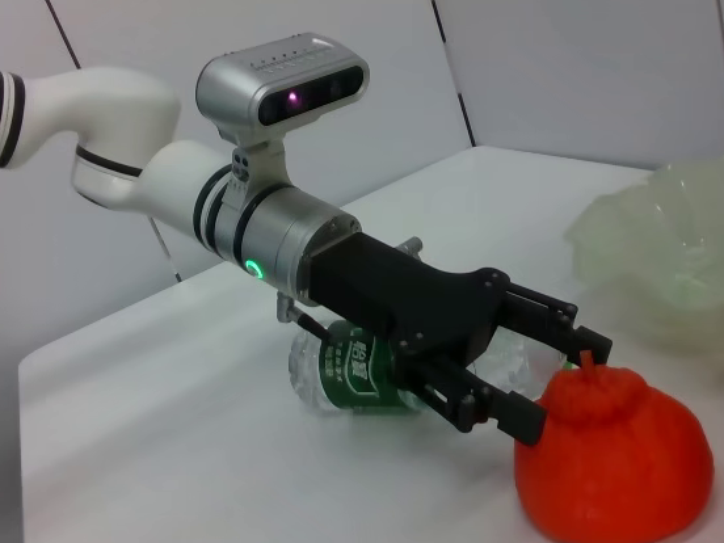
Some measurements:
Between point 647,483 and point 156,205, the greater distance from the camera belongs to point 156,205.
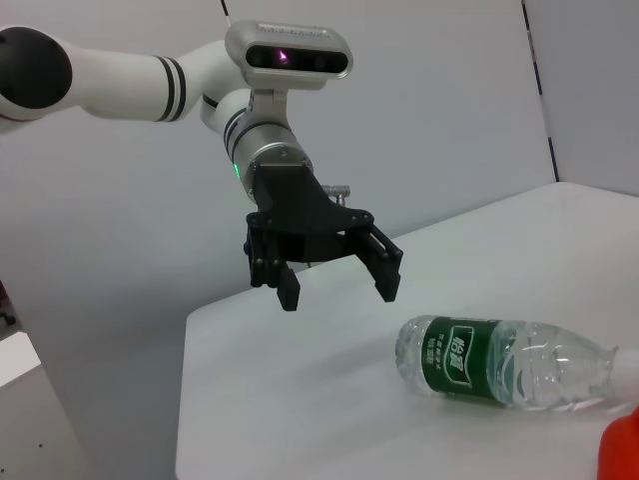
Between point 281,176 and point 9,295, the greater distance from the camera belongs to point 9,295.
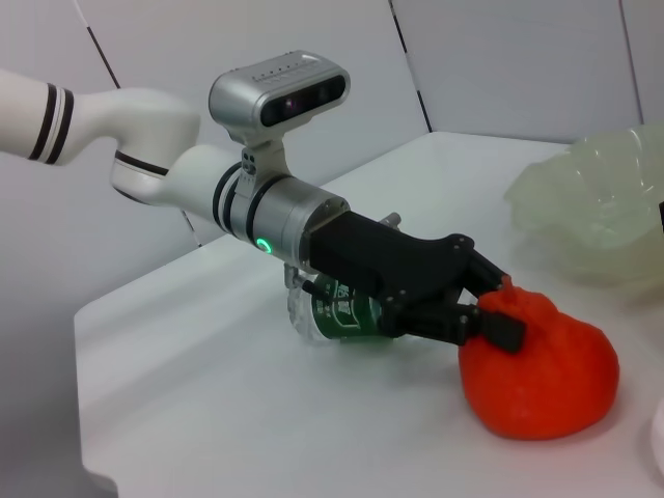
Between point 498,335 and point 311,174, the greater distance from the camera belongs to point 311,174.
